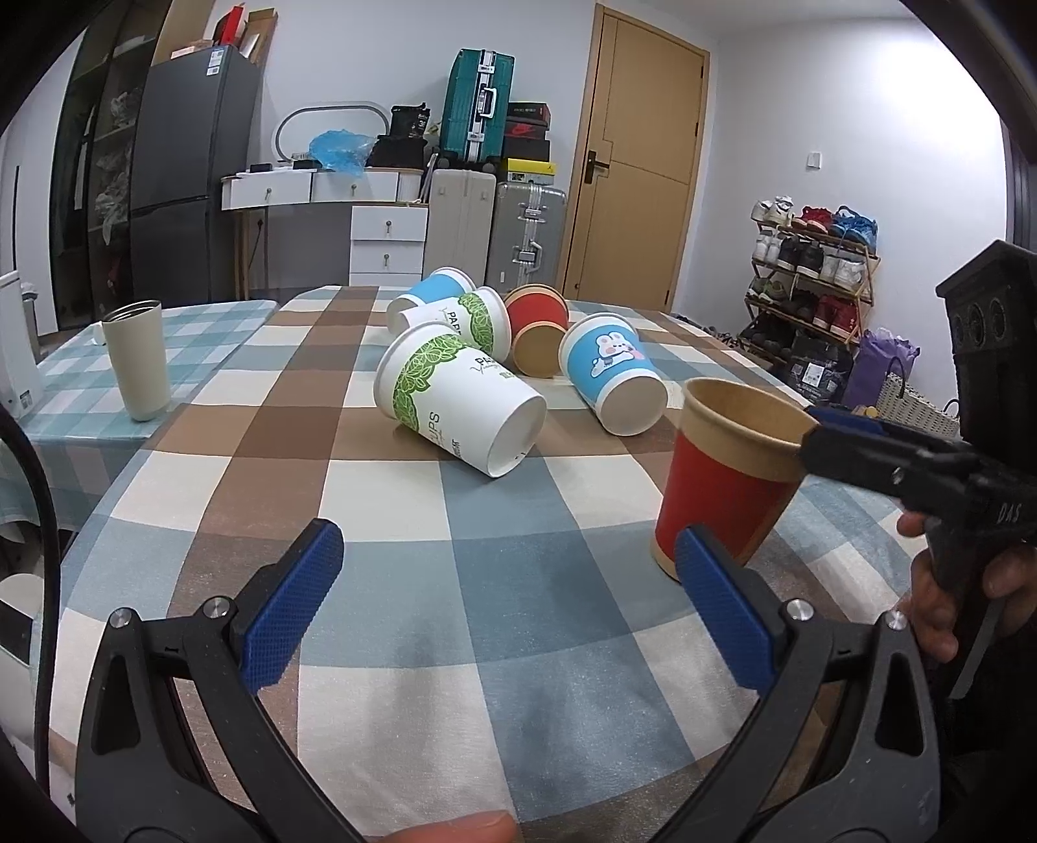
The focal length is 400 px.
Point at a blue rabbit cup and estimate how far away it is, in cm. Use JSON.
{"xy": [613, 380], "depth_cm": 29.1}
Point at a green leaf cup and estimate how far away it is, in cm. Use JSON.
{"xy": [461, 403], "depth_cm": 22.6}
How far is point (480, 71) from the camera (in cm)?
143.6
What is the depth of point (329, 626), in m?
0.141
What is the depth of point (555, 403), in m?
0.345
